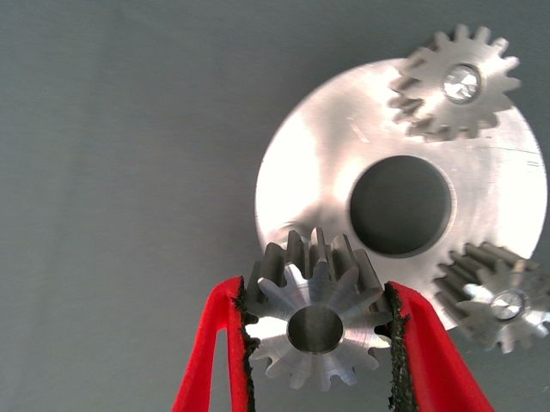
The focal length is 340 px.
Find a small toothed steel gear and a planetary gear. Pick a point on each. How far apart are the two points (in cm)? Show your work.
Small toothed steel gear: pixel (321, 311), depth ≈ 8.8 cm
Planetary gear: pixel (495, 292), depth ≈ 13.4 cm
Gap in the image plane ≈ 7.7 cm
Depth gap = 13.4 - 8.8 = 4.6 cm
Straight-line distance = sqrt(gap in the image plane^2 + depth gap^2) = sqrt(7.7^2 + 4.6^2) = 9.0 cm
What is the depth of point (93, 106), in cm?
16.3
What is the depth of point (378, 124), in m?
0.151
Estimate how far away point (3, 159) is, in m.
0.169
